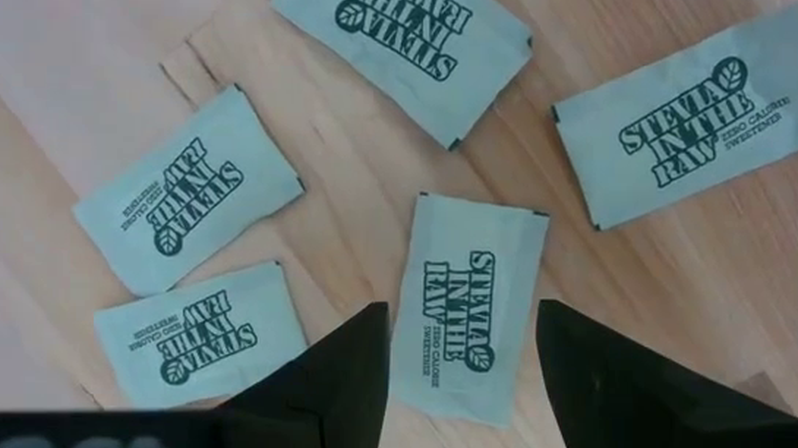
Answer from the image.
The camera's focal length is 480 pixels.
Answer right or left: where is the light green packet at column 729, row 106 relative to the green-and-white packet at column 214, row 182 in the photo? Right.
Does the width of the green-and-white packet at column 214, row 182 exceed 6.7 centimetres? No.
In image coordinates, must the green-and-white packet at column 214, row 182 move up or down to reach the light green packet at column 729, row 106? Up.
